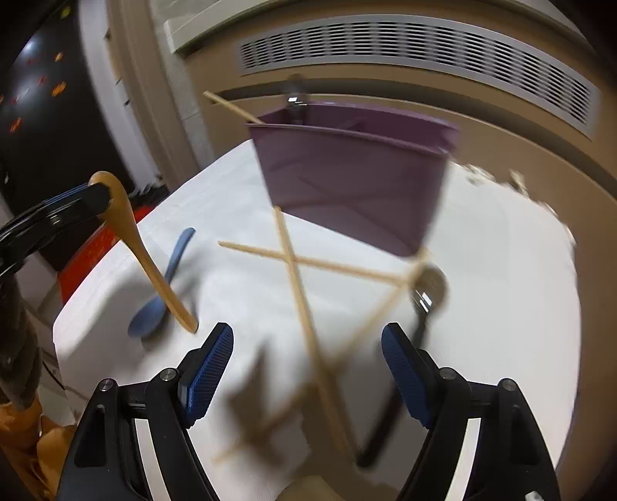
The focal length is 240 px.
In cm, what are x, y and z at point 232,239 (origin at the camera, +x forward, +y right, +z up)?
(24.1, -7.8, 2.2)

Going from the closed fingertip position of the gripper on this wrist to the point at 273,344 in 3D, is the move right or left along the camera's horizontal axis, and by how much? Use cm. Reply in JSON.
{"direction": "left", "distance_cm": 2.5}

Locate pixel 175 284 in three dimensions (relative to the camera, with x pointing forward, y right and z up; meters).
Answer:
(0.211, -0.132, -0.024)

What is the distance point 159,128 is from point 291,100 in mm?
430

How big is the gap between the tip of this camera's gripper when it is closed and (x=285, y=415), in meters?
0.06

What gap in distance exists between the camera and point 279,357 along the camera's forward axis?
0.16m

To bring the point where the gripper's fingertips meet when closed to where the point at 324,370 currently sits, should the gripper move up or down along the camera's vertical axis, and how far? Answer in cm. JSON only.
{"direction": "down", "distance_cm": 3.7}

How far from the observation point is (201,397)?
0.225 ft

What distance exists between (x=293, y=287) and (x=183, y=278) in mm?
115

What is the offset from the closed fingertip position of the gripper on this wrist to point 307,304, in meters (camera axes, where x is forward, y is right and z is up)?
(0.051, -0.001, 0.003)

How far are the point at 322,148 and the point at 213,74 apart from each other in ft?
1.48

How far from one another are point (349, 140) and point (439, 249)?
12.8 centimetres

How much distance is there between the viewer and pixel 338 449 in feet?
0.36

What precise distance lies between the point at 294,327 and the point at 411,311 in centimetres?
8.8

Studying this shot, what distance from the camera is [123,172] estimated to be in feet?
4.30

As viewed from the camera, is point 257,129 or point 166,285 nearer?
point 166,285

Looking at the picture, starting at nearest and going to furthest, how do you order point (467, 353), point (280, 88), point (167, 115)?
point (467, 353) < point (280, 88) < point (167, 115)

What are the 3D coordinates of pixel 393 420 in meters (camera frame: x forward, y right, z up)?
(0.116, 0.053, -0.099)

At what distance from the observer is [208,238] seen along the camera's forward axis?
247 mm

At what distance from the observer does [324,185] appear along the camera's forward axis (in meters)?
0.19

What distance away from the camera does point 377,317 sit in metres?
0.17

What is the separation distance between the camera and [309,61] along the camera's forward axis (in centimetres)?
27.0

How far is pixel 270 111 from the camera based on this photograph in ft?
0.71

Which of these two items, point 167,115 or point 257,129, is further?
point 167,115

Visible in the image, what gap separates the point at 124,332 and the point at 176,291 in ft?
0.25

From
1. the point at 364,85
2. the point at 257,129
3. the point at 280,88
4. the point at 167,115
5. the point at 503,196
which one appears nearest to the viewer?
the point at 257,129

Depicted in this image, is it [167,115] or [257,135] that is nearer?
[257,135]
